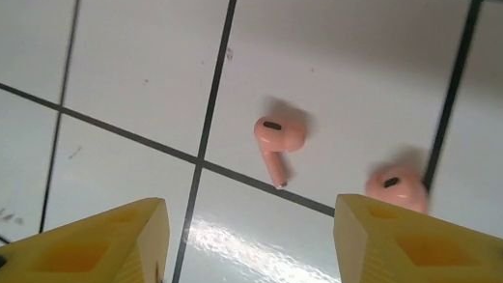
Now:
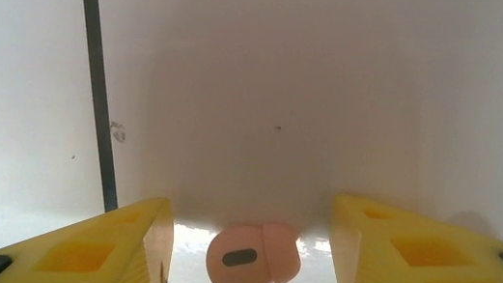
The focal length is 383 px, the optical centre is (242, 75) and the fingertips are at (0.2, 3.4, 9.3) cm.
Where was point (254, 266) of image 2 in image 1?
[278, 132]
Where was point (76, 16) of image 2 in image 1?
out of view
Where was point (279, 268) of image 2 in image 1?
[290, 140]
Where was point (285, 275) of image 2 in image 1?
[293, 146]
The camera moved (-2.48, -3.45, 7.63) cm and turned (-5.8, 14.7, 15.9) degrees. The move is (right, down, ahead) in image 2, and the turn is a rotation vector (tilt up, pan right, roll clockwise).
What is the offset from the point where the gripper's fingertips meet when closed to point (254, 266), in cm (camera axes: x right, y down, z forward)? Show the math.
In image 1: (278, 132)
Lens distortion: small
With the camera's turn undone = (278, 132) rotated by (5.8, -14.7, -15.9) degrees = (189, 95)
Shift in y = 95 - 266 = -171 px
Pixels from centre = 95 - 75 = 20 px
Depth = (focal length · move down - pixels from centre · move ahead) / shift = (383 · (-3.45) - 20 · 7.63) / (-171) = (-1321.35 - 152.6) / (-171) = -1473.95 / (-171) = 8.6 cm
Right of the camera = (x - centre x) · depth / focal length = (254 - 242) · 8.6 / 383 = 0.3 cm
Down from the camera = (y - centre y) · depth / focal length = (266 - 75) · 8.6 / 383 = 4.3 cm
From the fingertips = (right, down, depth) - fingertips = (0.3, 4.3, 8.6) - (0.2, 3.4, 9.3) = (0.1, 0.9, -0.7) cm
Would the fingertips close on that exact spot? yes
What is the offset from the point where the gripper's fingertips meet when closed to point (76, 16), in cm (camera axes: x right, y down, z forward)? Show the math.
In image 1: out of view, so can't triangulate
Depth ≈ 9.3 cm
Right of the camera = (x - centre x) · depth / focal length = (76 - 242) · 9.3 / 383 = -4.0 cm
Down from the camera = (y - centre y) · depth / focal length = (16 - 75) · 9.3 / 383 = -1.4 cm
From the fingertips = (right, down, depth) - fingertips = (-4.0, -1.4, 9.3) - (0.2, 3.4, 9.3) = (-4.2, -4.8, 0.0) cm
Would the fingertips close on that exact spot? no
